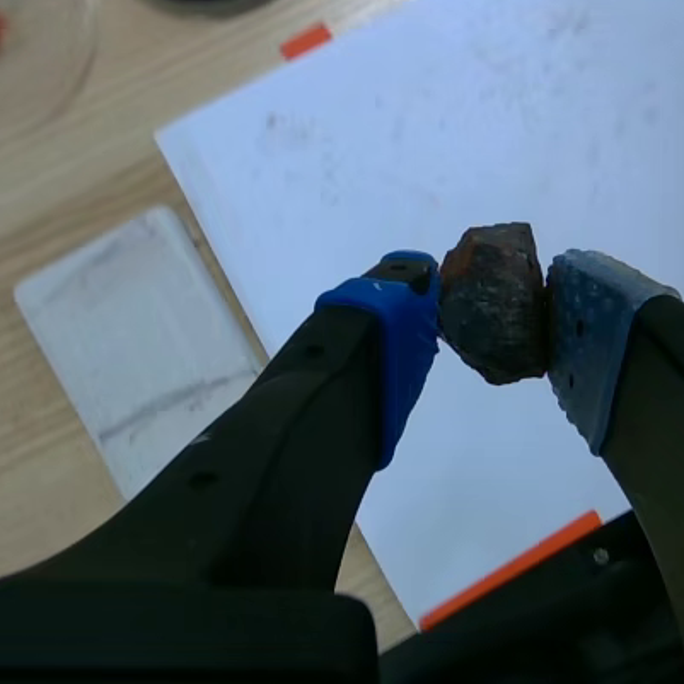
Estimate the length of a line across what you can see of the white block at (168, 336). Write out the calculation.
Physical size ~ 6.2 cm
Edge pixels: (66, 395), (226, 304)
Size in pixels = sqrt((226 - 66)**2 + (395 - 304)**2) = 184 px
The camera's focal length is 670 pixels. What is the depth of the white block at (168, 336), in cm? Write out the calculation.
Depth = focal length * physical size / size in pixels = 670 * 6.2 / 184 = 22.6 cm
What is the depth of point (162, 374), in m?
0.229
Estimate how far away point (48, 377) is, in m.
0.241
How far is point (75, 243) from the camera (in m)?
0.246
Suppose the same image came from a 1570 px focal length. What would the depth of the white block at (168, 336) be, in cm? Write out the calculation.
Depth = focal length * physical size / size in pixels = 1570 * 6.2 / 184 = 52.9 cm
